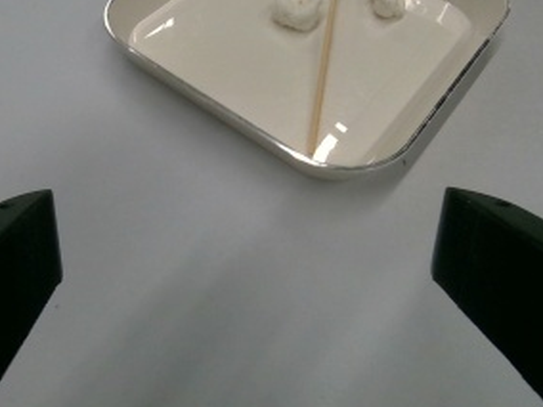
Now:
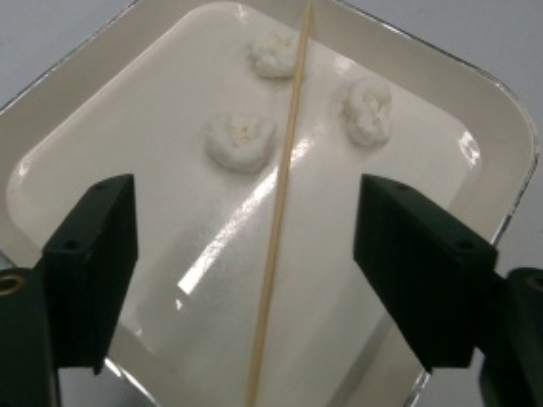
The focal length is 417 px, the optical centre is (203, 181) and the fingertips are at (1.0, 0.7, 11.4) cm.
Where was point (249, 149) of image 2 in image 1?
[305, 9]
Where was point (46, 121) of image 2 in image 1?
out of view
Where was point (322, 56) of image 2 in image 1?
out of view
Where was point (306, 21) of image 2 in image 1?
out of view
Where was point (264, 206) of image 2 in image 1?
[315, 49]
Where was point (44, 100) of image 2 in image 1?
out of view
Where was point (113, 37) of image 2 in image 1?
out of view
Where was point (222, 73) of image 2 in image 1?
out of view
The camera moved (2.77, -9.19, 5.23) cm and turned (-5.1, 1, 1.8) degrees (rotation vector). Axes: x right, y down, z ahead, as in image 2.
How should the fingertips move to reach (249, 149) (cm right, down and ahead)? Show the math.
Match in image 1: (305, 9)
Lens distortion: small
With the camera's turn undone = (305, 9) rotated by (5.1, -1, -1.8) degrees = (295, -39)
Parallax in y = -39 − 149 = -188 px
Pixels from centre = -39 − 181 = -220 px
Depth = (focal length × move down − pixels from centre × move ahead) / parallax = (417 × (-9.19) − (-220) × 5.23) / (-188) = (-3832.23 − (-1150.6)) / (-188) = -2681.63 / (-188) = 14.3 cm
Right of the camera = (x − centre x) × depth / focal length = (249 − 203) × 14.3 / 417 = 1.6 cm
Down from the camera = (y − centre y) × depth / focal length = (149 − 181) × 14.3 / 417 = -1.1 cm
Offset = (right, down, depth) − fingertips = (1.6, -1.1, 14.3) − (1.0, 0.7, 11.4) = (0.6, -1.8, 2.9) cm
Would the fingertips close on that exact spot? no
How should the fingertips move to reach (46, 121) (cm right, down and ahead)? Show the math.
Match in image 1: out of view, so can't triangulate
Estimated depth ≈ 15.5 cm
Right of the camera = (x − centre x) × depth / focal length = (46 − 203) × 15.5 / 417 = -5.8 cm
Down from the camera = (y − centre y) × depth / focal length = (121 − 181) × 15.5 / 417 = -2.2 cm
Offset = (right, down, depth) − fingertips = (-5.8, -2.2, 15.5) − (1.0, 0.7, 11.4) = (-6.8, -2.9, 4.1) cm
Would the fingertips close on that exact spot? no
